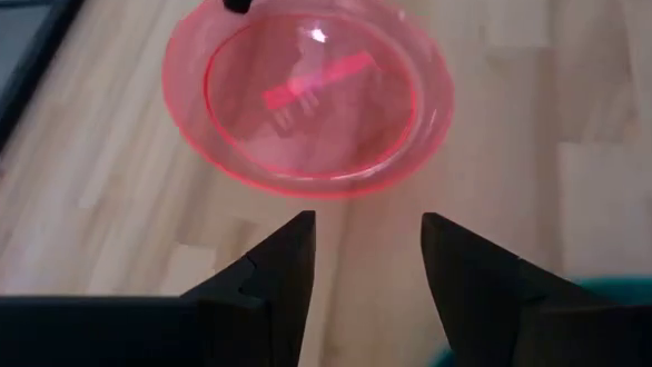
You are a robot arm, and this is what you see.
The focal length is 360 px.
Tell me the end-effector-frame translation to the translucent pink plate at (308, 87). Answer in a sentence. Expressed in the hand's own frame, the displacement to the translucent pink plate is 0.030 m to the left, 0.029 m up and 0.119 m forward.
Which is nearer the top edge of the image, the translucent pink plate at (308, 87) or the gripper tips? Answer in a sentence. The translucent pink plate at (308, 87) is nearer the top of the image than the gripper tips.
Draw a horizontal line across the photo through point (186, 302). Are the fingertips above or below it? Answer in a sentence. The fingertips appear above point (186, 302) in the photo.
